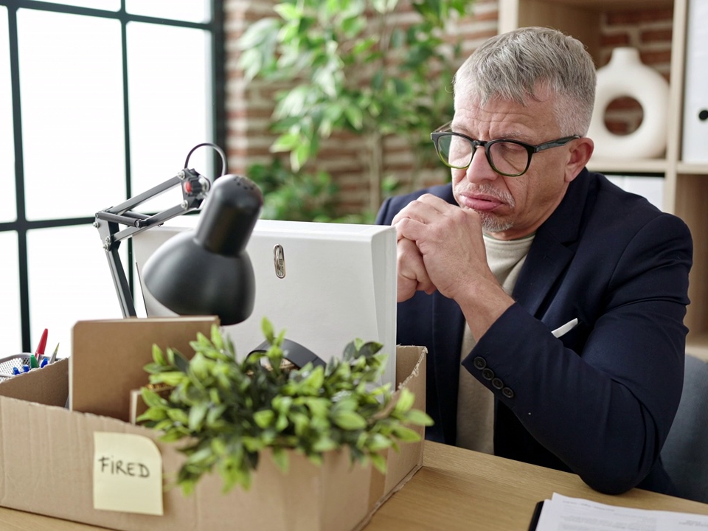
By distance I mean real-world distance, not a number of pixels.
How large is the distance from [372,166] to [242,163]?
508 mm

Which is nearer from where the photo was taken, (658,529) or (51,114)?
(658,529)

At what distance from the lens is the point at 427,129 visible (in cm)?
296

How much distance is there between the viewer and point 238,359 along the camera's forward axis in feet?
3.65

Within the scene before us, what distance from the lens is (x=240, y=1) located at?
10.1 ft

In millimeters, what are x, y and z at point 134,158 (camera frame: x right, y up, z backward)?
(-783, 380, -2894)

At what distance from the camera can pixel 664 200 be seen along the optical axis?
233 cm

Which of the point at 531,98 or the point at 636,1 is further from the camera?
the point at 636,1

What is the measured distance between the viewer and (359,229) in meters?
1.04

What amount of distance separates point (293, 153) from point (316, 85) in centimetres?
26

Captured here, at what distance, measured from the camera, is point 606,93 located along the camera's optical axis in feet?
8.06

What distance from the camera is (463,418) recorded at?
1.58 metres

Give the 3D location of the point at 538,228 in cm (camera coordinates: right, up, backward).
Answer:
(36, 7, -160)

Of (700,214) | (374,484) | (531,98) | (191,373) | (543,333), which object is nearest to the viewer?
(191,373)

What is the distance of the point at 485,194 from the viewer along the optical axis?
1.51 m

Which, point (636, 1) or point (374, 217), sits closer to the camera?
point (636, 1)

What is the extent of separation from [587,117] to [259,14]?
1.92 m

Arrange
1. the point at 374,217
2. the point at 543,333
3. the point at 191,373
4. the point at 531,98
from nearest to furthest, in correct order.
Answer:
the point at 191,373 < the point at 543,333 < the point at 531,98 < the point at 374,217

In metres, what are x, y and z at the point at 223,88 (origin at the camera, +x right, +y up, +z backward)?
(-0.51, 0.69, -3.17)

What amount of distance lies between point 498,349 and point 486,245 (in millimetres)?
536

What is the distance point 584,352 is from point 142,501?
744mm

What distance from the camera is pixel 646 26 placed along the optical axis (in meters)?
2.66

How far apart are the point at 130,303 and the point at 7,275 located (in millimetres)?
1589
